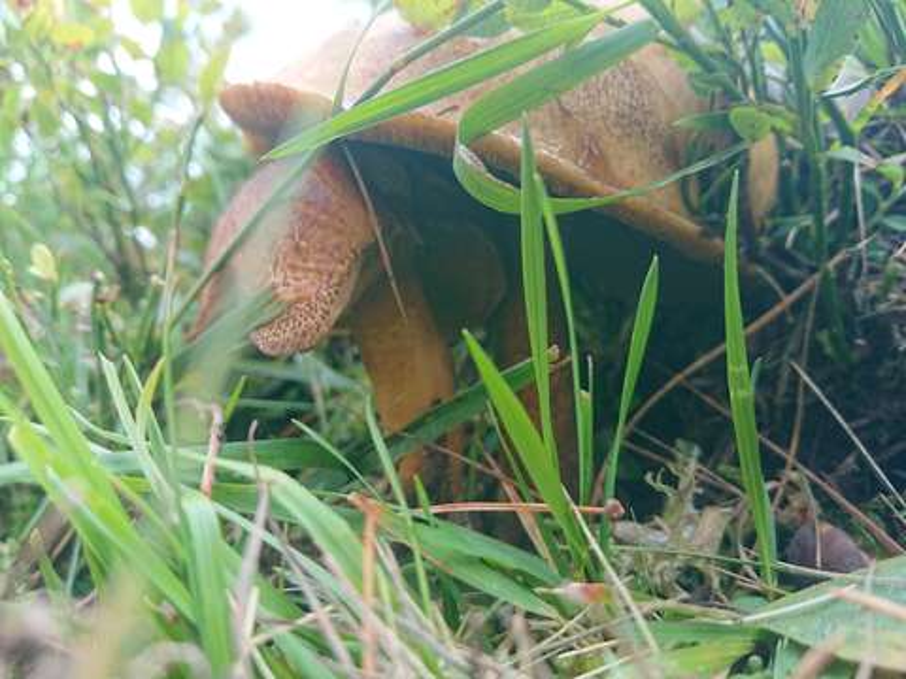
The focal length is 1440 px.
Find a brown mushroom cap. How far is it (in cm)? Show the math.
Position in the image: (561, 131)
Edges: (233, 85), (772, 176)
Size in the image = √((772 - 233)² + (176 - 85)²) = 547 px
True size ≈ 11.0 cm
Distance from the camera = focal length × true size / size in the image = 1440 × 11.0 / 547 = 29.0 cm
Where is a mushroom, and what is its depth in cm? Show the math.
Position in the image: (440, 217)
Edges: (208, 257), (769, 155)
Size in the image = √((769 - 208)² + (257 - 155)²) = 570 px
True size ≈ 11.6 cm
Distance from the camera = focal length × true size / size in the image = 1440 × 11.6 / 570 = 29.3 cm
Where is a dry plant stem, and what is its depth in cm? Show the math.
Position in the image: (748, 334)
Edges: (627, 423), (852, 251)
Size in the image = √((852 - 627)² + (423 - 251)²) = 283 px
True size ≈ 6.1 cm
Distance from the camera = focal length × true size / size in the image = 1440 × 6.1 / 283 = 31.0 cm
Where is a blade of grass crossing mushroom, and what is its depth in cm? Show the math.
Position in the image: (746, 400)
Edges: (735, 178), (769, 585)
Size in the image = √((769 - 735)² + (585 - 178)²) = 408 px
True size ≈ 6.9 cm
Distance from the camera = focal length × true size / size in the image = 1440 × 6.9 / 408 = 24.4 cm
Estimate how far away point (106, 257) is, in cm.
38.1
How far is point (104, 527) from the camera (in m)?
0.213
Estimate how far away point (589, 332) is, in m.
0.344
